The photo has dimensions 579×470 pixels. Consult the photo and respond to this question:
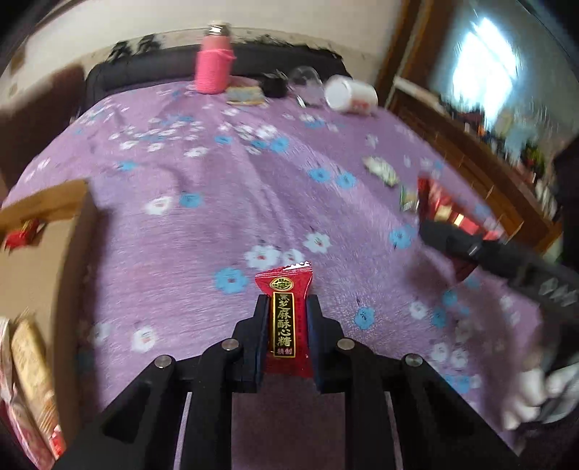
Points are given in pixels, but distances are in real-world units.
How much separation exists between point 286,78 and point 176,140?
324 millimetres

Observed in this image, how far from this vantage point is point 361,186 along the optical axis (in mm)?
233

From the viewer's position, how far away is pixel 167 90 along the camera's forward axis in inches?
14.98

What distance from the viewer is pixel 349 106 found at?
0.406 meters

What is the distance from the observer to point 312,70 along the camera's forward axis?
0.409 metres

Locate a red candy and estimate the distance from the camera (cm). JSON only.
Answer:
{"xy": [286, 319], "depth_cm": 9.9}

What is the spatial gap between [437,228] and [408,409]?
3.90 inches

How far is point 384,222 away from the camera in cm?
21.4

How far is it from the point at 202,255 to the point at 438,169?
44.2 cm

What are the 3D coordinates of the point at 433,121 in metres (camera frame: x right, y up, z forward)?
(0.736, 0.615, 0.822)

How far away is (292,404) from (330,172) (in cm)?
22.6

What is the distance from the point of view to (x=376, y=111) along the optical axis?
513 mm

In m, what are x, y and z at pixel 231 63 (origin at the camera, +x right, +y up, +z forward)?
(-0.126, 0.396, 0.361)

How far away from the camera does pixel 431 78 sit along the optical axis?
0.904 m

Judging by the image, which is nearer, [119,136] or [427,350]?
[427,350]

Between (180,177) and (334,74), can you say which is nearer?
(180,177)

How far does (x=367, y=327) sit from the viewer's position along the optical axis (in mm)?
144

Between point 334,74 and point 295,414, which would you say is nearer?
point 295,414
